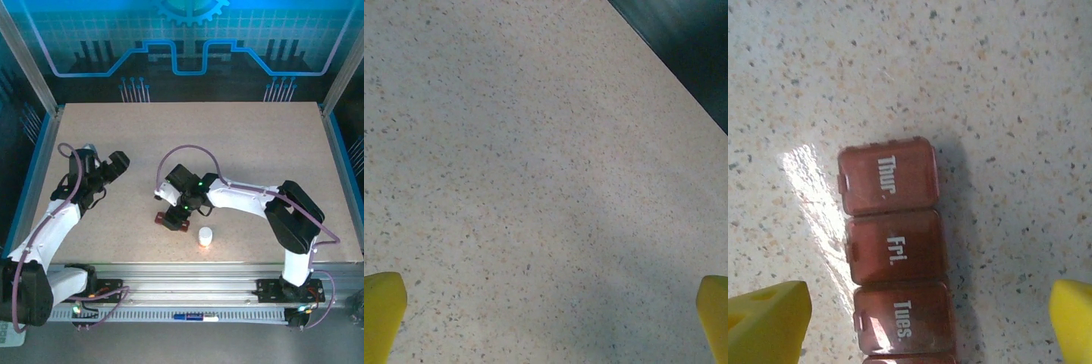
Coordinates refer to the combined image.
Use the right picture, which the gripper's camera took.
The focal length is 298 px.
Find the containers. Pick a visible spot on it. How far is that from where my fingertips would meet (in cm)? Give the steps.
Where the fingertips would meet: at (929, 295), depth ≈ 9.3 cm
Containers: at (893, 228), depth ≈ 12.1 cm
Forward = object depth − fingertip depth = 12.1 − 9.3 = 2.8 cm
Right of the fingertips ≈ -1.4 cm
Down from the fingertips ≈ -1.7 cm
Straight-line distance = √(forward² + right² + down²) = √(2.8² + (-1.4)² + (-1.7)²) = 3.6 cm
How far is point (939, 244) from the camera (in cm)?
12.1
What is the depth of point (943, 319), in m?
0.119
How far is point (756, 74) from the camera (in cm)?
14.9
